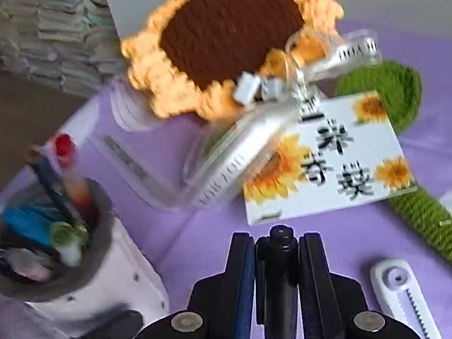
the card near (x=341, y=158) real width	9.3cm
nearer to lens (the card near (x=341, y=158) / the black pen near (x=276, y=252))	the black pen
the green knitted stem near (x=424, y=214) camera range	23.3cm
